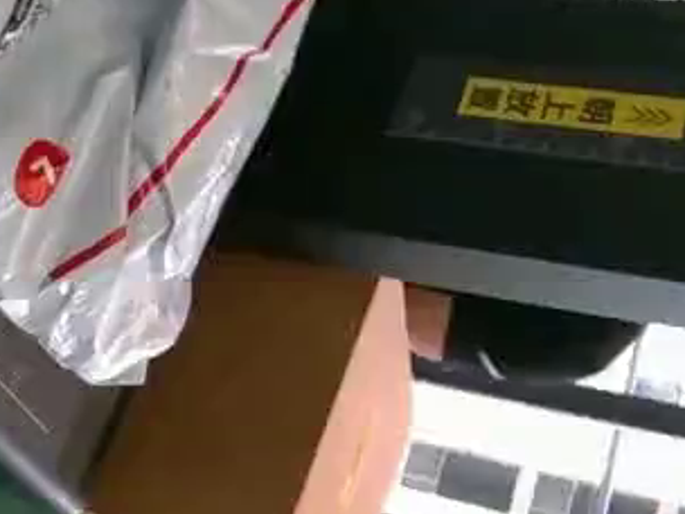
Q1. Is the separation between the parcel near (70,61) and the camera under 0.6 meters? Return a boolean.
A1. True

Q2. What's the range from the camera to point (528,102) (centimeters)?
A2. Maybe 49.0 centimeters.

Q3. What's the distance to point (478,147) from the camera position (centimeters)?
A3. I'd say 48.3 centimeters.

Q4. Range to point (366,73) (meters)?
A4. Roughly 0.512 meters from the viewpoint.

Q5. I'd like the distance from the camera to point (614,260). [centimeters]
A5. That's 44.9 centimeters.

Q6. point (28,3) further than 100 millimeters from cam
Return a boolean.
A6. True

